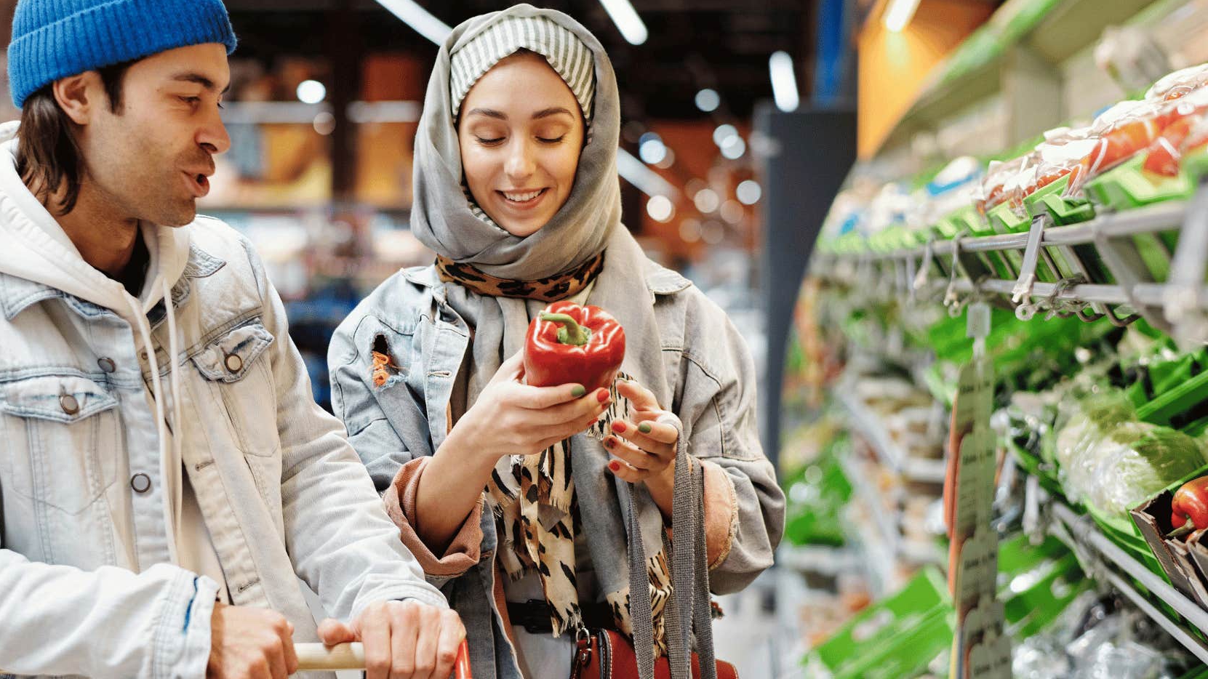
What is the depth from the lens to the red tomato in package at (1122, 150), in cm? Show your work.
Edge pixels: (1082, 180), (1159, 131)
Actual size across the view: about 10.0 cm
Size in pixels = sqrt((1159 - 1082)^2 + (180 - 131)^2) = 91 px
Focal length: about 1170 px
Depth = focal length * actual size / size in pixels = 1170 * 10.0 / 91 = 128.6 cm
